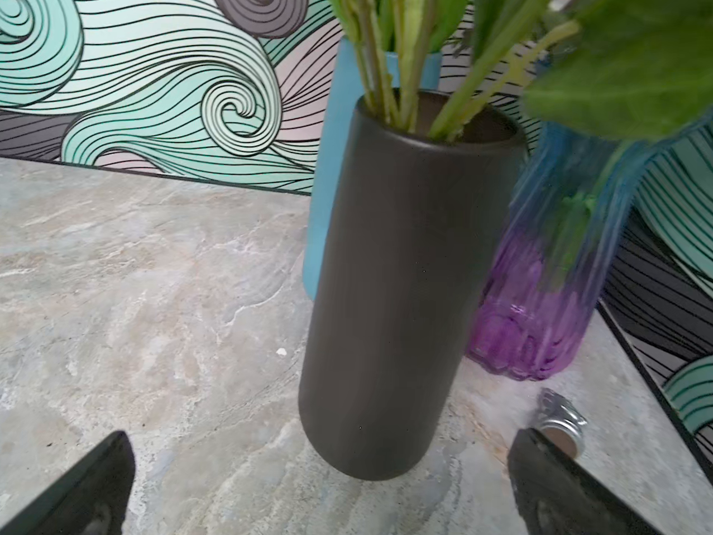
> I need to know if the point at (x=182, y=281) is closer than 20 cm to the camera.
no
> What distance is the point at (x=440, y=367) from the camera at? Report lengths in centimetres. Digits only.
21.0
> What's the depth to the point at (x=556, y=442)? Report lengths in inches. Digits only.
12.1
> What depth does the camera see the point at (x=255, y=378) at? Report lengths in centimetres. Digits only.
30.4
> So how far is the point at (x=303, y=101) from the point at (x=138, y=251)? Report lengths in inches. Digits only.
11.0
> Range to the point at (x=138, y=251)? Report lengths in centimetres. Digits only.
38.3
